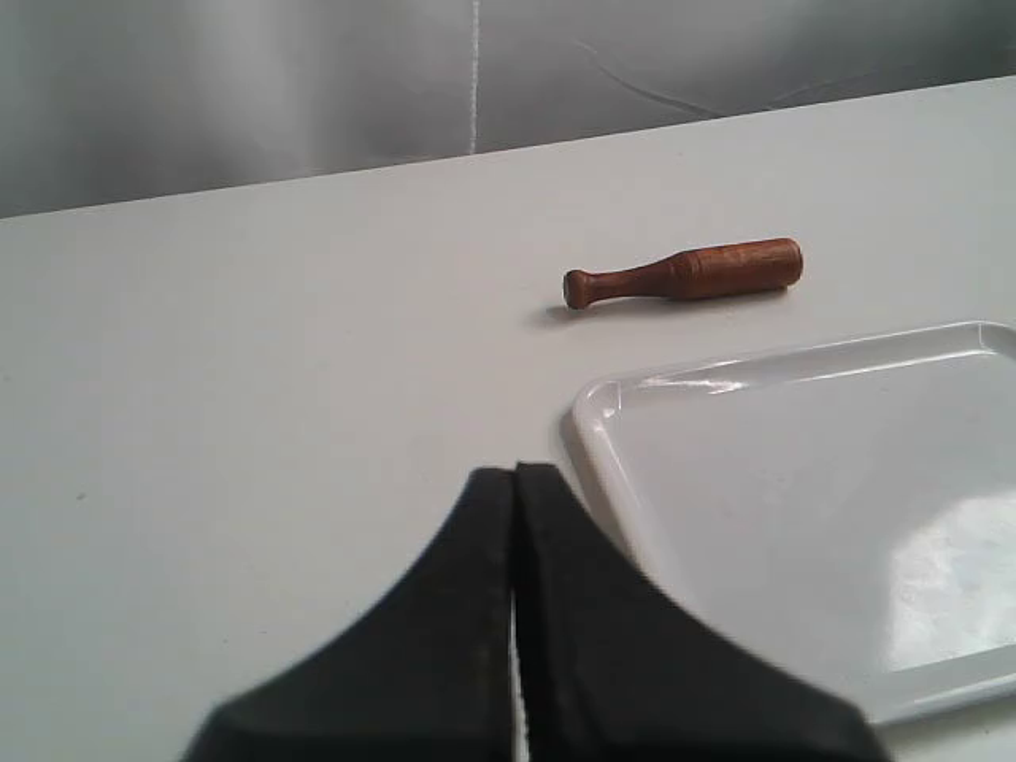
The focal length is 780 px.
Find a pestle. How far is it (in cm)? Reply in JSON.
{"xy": [686, 272], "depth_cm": 42.5}
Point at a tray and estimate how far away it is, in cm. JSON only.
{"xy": [826, 477], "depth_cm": 34.5}
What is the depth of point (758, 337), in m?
0.418
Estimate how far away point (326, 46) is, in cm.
61.9
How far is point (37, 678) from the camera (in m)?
0.358
